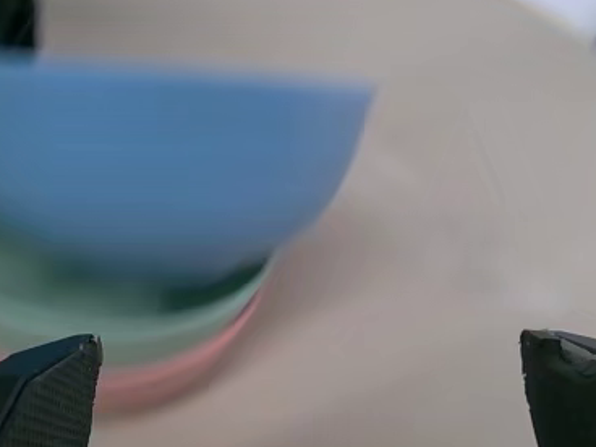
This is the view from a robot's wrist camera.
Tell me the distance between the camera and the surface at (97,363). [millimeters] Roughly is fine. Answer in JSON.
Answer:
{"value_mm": 99}
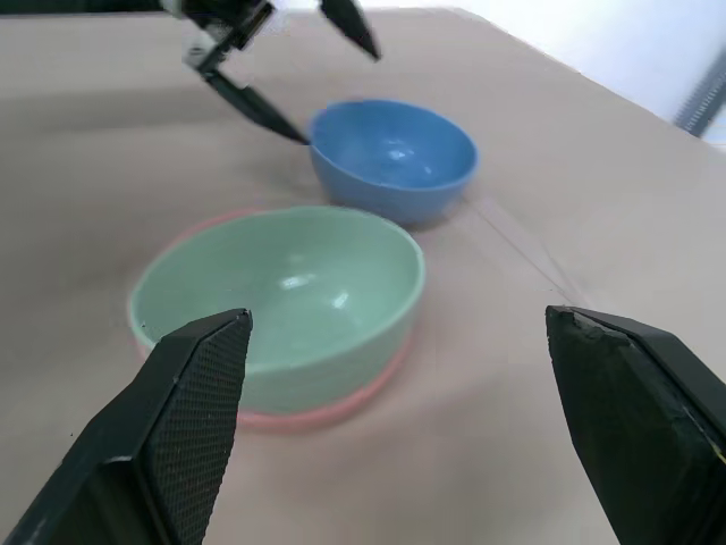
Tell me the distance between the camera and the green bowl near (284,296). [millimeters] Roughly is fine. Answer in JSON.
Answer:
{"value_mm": 275}
